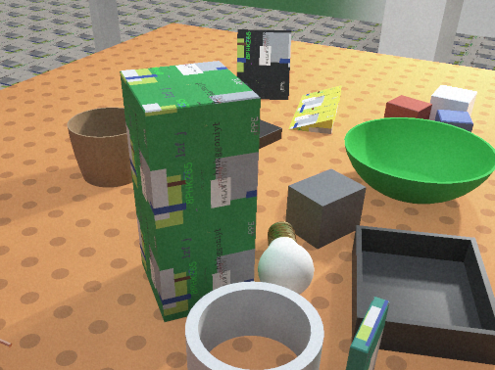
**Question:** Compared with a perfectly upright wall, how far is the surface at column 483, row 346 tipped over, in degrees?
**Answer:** 0°

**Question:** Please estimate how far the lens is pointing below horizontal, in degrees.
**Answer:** 30°

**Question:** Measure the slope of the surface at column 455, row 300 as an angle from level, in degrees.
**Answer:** 0°

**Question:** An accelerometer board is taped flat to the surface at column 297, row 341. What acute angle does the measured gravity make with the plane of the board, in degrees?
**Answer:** 0°

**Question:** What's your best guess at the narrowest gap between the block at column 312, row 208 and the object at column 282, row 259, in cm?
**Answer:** 2.3cm

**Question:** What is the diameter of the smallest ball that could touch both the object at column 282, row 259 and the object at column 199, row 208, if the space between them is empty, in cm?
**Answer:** 0.6cm

